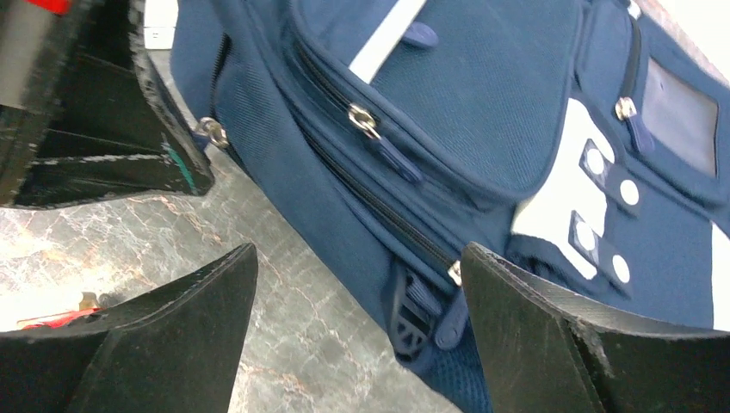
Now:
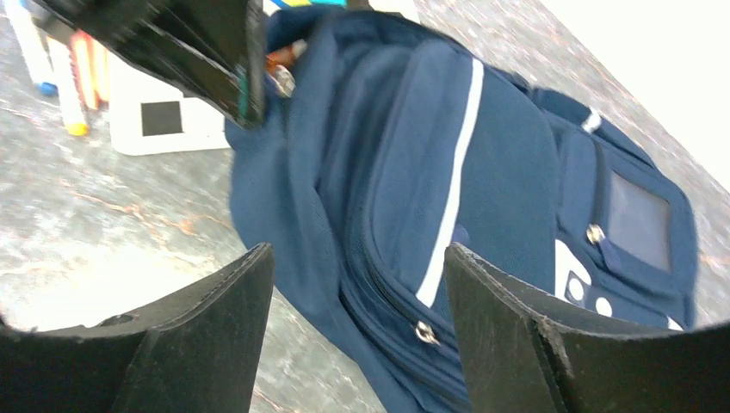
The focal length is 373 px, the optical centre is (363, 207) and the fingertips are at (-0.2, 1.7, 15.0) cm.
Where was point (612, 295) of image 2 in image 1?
[641, 182]
